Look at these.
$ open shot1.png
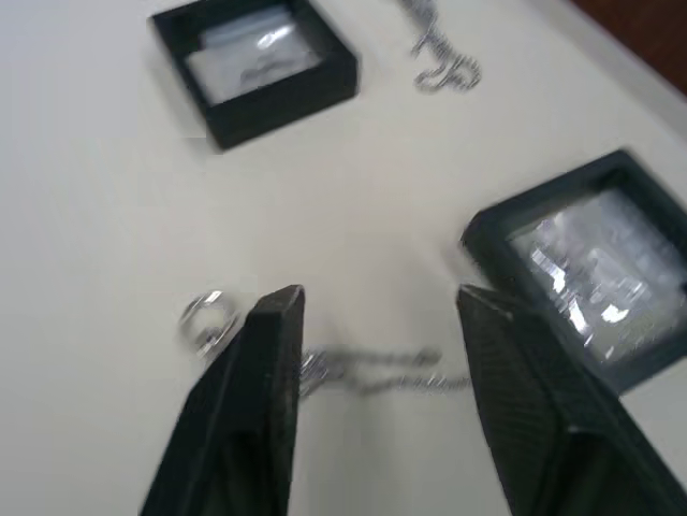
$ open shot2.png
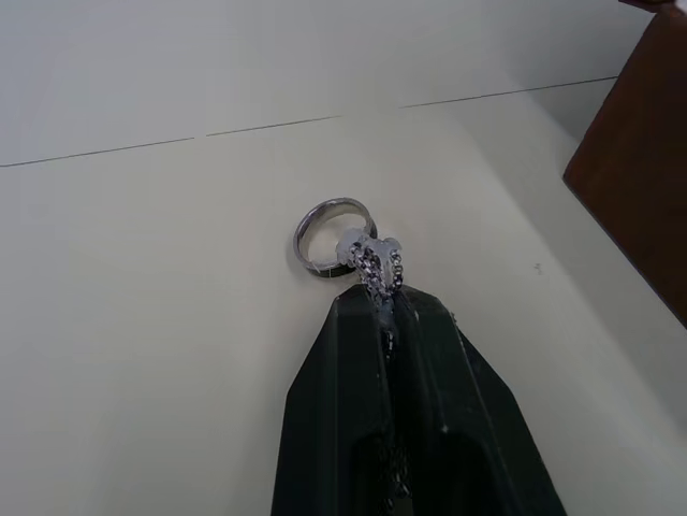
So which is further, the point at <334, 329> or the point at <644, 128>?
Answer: point at <644, 128>
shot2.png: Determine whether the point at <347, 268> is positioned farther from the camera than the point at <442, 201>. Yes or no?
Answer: No.
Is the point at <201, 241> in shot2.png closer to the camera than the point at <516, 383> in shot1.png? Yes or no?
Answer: No.
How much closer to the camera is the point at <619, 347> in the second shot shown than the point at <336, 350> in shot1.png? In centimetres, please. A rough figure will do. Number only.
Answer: 3
